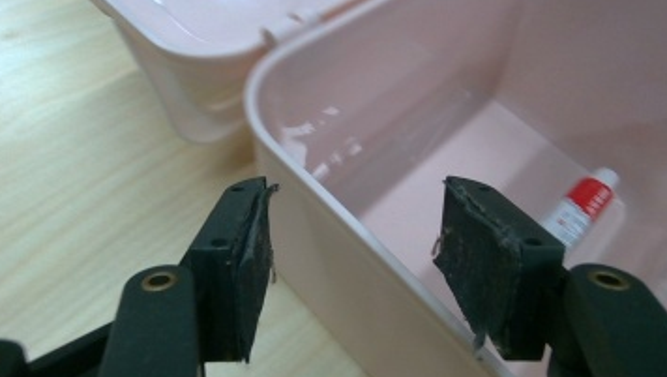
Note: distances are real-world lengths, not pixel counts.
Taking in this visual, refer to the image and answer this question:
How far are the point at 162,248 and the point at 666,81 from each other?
0.959ft

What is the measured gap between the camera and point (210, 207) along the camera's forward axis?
237 millimetres

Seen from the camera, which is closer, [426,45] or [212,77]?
[212,77]

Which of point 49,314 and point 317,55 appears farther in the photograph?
point 49,314

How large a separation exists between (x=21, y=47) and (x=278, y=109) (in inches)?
9.61

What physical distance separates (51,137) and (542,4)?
0.311 metres

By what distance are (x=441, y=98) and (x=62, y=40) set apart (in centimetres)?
27.4

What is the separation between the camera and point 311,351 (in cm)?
20.7

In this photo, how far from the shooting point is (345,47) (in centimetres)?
15.5

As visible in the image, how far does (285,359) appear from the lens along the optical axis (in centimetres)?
20.3

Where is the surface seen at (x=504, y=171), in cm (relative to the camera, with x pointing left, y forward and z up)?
(-11.5, 27.4, 1.1)

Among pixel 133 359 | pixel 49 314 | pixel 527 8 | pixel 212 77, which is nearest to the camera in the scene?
pixel 133 359

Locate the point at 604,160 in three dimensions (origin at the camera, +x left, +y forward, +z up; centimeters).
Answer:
(-18.1, 27.4, 1.9)

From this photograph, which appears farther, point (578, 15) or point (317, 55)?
point (578, 15)

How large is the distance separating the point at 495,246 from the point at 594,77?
228mm

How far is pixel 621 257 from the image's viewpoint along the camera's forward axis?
256 millimetres

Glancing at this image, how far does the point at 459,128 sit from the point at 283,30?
0.620 feet

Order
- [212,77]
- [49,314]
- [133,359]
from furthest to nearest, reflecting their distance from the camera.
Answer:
[49,314]
[212,77]
[133,359]

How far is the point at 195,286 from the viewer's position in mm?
71

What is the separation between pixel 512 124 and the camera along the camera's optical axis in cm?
29.6

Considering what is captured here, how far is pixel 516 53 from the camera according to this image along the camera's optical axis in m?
0.276

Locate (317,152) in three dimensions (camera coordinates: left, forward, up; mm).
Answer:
(8, 209, 18)

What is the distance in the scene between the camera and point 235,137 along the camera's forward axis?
0.261 m
